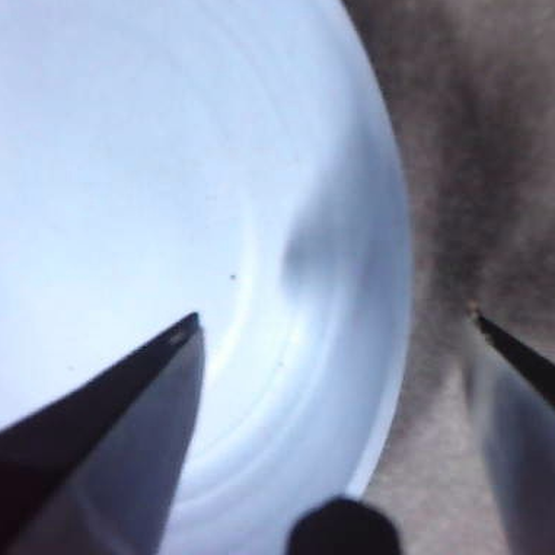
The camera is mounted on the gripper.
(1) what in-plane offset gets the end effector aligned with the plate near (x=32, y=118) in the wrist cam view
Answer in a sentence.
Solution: The end effector points straight at the plate near (x=32, y=118) after shifting 8.0 centimeters to the left and 3.0 centimeters up.
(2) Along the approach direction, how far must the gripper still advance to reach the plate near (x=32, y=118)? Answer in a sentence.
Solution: To be level with the plate near (x=32, y=118), the gripper must still advance 6.6 centimeters.
